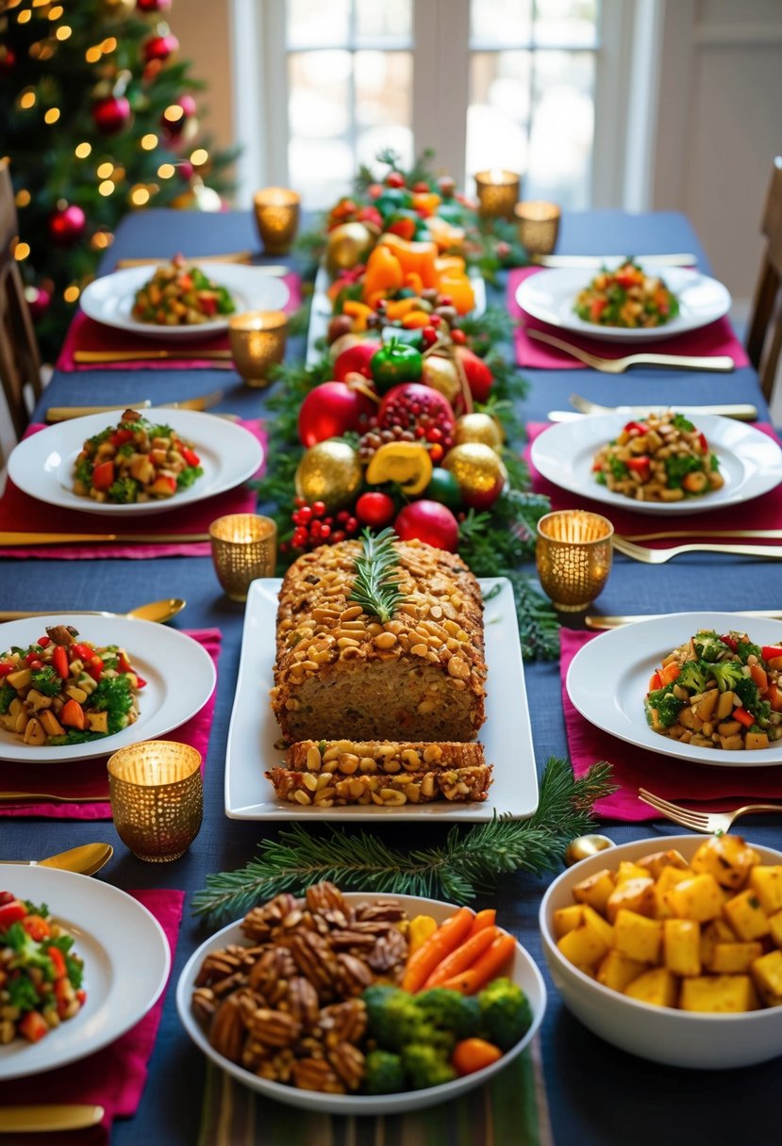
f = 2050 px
- Taking 3 feet as the threshold, is the nut roast loaf beyond it from the camera?
- Yep.
- What is the true 3D distance from the nut roast loaf at (378, 653) to the pink placemat at (127, 340)?
- 3 feet.
- Taking depth into account, what's the distance between the white dinner plate at (359, 1102) and the gold fork at (637, 358)?
- 4 feet.
- Please compute the straight-line distance between the surface at (781, 966) and the surface at (459, 803).
- 1 foot.
- Of the pink placemat at (127, 340) and the white rectangular platter, which is a longer way from the camera?
- The pink placemat.
- How much distance separates the camera from the gold fork at (637, 358)?
- 8 feet.
- What is the distance between the camera and the surface at (459, 803)?
- 5 feet.
